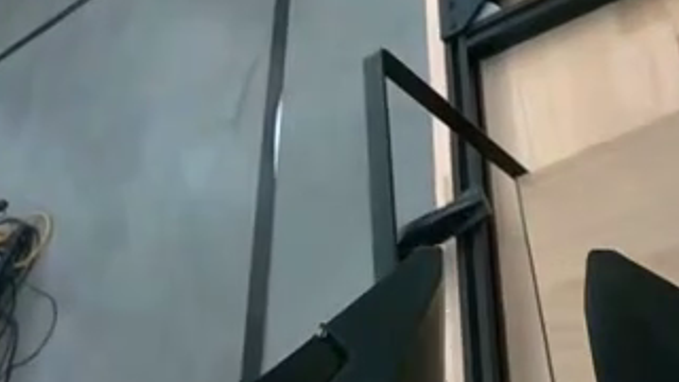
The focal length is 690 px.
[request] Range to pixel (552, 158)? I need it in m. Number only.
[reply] 0.43
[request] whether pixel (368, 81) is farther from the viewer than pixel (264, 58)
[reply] No
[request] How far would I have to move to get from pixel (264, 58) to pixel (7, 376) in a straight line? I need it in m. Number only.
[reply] 1.40
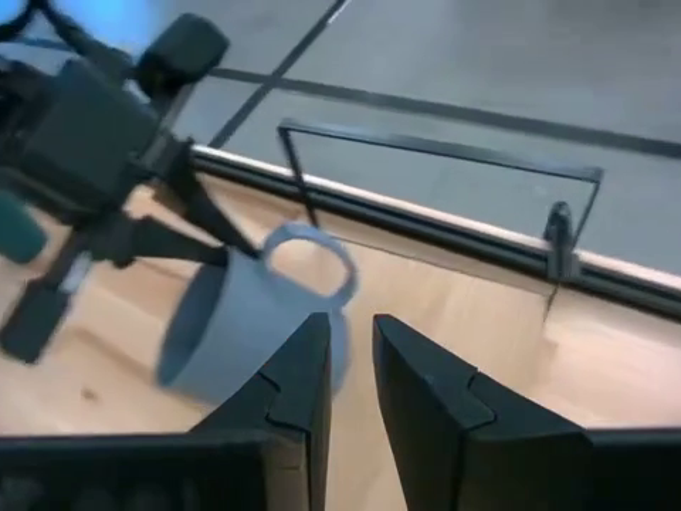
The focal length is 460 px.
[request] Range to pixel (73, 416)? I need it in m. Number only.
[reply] 0.42
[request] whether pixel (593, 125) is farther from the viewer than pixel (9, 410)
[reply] Yes
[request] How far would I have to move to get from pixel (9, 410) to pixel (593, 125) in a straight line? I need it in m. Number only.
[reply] 1.80
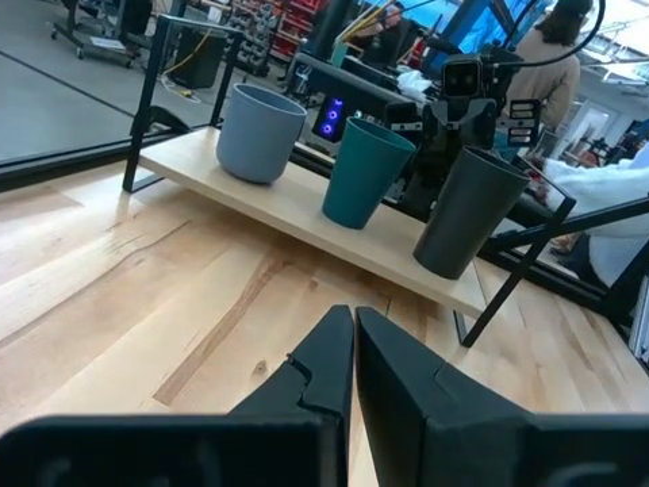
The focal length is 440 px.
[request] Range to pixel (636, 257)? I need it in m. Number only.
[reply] 0.84
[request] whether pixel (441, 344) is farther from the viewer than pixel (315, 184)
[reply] No
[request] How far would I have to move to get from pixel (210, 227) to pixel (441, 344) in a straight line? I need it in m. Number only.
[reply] 0.30
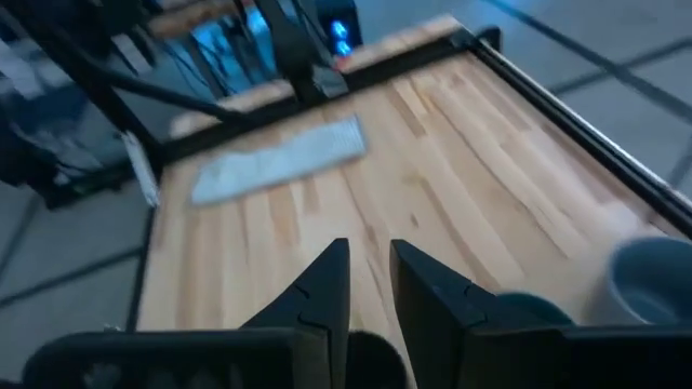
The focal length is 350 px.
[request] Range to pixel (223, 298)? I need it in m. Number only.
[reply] 0.52
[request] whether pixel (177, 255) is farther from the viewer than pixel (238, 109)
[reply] No
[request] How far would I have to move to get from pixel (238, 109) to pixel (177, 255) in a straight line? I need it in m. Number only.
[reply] 0.40
